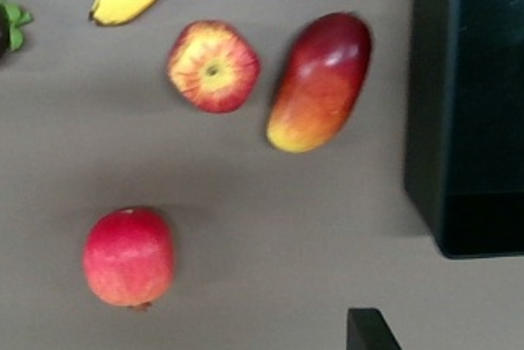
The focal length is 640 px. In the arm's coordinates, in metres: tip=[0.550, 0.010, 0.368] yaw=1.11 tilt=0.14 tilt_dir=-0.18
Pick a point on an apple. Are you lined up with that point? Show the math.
Apple: at (211, 62)
Where the gripper would land: (173, 75)
Gap right in the picture ~ 0.028 m
Gap up in the picture ~ 0.008 m
Picture right, in the arm's axes = (cos(yaw), sin(yaw)) = (cos(1.11), sin(1.11)) = (0.445, 0.896)
Picture up, in the arm's axes = (-sin(yaw), cos(yaw)) = (-0.896, 0.445)
Move = gap right * picture right + gap up * picture up = 0.028 * (0.445, 0.896) + 0.008 * (-0.896, 0.445) = (0.005, 0.029) m
Target = tip + move = (0.550, 0.010) + (0.005, 0.029) = (0.555, 0.039) m
Length of the move = sqrt(0.005**2 + 0.029**2) = 0.029 m
Lined up (within 0.02 m)? 0.029 >= 0.02, so no
